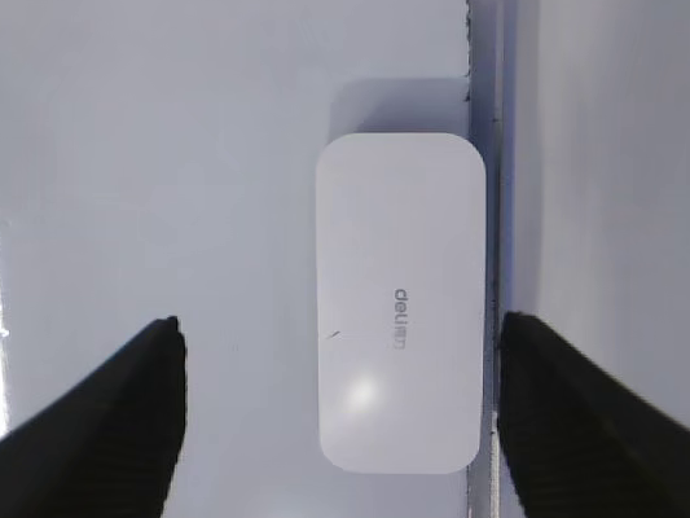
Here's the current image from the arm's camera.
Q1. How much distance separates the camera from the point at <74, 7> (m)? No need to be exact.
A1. 0.24 m

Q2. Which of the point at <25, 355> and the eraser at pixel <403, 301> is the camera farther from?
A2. the point at <25, 355>

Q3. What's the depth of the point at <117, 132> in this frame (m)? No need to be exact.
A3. 0.25 m

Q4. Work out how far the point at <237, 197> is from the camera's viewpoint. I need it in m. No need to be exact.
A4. 0.26 m

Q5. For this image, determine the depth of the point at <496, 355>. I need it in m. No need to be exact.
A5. 0.26 m

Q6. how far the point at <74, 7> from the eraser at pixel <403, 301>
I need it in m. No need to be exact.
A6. 0.17 m

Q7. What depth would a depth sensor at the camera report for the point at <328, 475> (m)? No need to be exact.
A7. 0.28 m

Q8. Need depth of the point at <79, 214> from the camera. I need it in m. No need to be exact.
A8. 0.26 m

